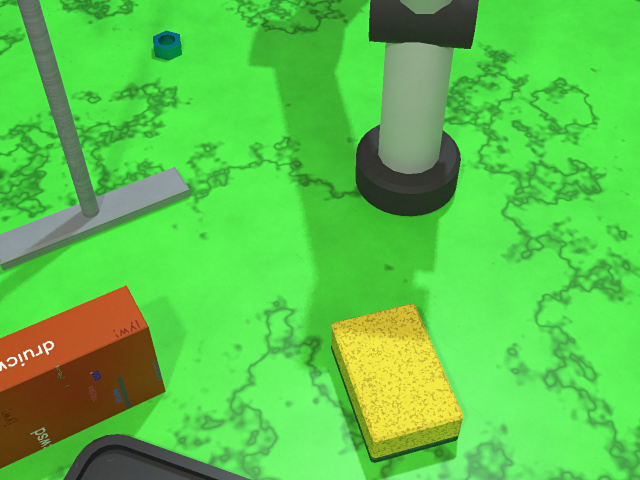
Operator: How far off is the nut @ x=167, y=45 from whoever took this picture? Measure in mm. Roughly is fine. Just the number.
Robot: 867
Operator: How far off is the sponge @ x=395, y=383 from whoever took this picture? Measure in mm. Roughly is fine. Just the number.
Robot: 609
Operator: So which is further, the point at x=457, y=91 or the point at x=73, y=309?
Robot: point at x=457, y=91
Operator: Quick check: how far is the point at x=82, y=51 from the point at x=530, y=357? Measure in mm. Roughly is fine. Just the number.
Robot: 519
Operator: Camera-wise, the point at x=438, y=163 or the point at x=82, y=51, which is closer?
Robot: point at x=438, y=163
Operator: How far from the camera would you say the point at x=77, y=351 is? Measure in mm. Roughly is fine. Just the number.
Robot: 567
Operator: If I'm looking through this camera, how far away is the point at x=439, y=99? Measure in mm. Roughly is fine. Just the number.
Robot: 676
